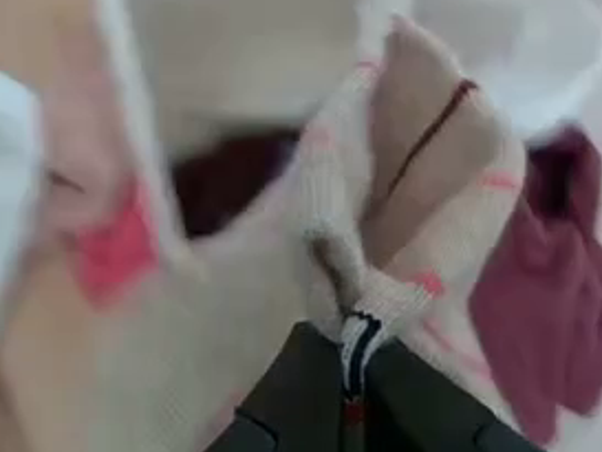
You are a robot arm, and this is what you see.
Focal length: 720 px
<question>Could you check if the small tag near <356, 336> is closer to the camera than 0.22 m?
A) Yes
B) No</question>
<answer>A) Yes</answer>
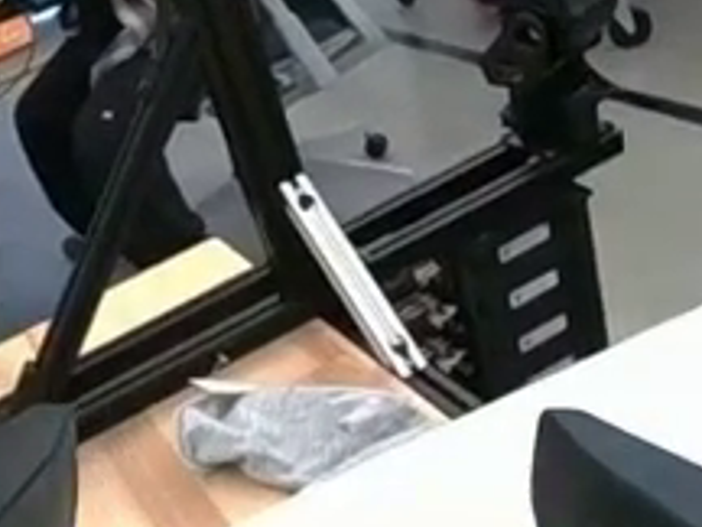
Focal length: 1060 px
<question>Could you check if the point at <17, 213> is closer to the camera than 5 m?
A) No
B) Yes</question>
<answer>B) Yes</answer>
